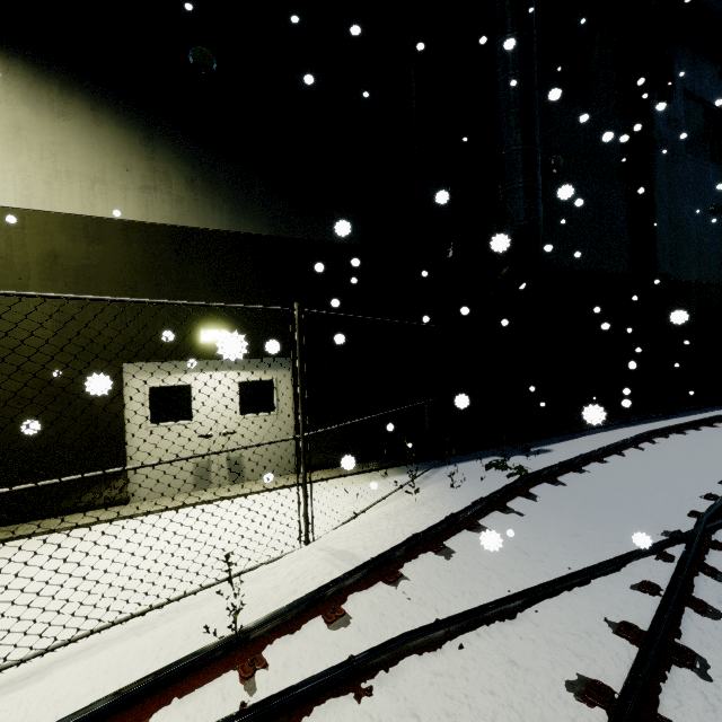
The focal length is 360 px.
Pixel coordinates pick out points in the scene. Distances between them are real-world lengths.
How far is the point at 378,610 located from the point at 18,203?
7.75 metres

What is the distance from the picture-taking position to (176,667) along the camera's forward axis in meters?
2.45

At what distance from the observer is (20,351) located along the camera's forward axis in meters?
5.73

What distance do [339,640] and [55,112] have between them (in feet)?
28.1

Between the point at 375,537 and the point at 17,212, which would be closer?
the point at 375,537

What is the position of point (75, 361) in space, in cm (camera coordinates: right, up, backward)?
(-477, -1, -602)

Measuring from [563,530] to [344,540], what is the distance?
267 centimetres

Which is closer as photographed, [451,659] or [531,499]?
[451,659]

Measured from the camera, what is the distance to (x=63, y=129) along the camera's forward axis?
6000 mm

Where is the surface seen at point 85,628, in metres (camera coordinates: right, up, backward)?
(-2.61, -2.53, -3.41)

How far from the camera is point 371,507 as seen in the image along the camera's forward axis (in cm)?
570

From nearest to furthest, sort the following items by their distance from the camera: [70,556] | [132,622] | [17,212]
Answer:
[132,622] < [70,556] < [17,212]

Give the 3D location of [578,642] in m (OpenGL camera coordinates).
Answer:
(1.63, -2.11, -2.71)

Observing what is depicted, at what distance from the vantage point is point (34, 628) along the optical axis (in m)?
3.44

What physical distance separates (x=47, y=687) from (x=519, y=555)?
4.20 meters

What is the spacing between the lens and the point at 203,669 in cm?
255

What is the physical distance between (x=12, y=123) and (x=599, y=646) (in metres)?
9.83

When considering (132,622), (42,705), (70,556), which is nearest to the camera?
(42,705)

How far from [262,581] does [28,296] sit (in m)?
3.42

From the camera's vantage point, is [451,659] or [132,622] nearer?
[451,659]

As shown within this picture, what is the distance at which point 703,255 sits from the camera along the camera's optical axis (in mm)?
15141

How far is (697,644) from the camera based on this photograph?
103 inches

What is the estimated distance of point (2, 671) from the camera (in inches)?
116
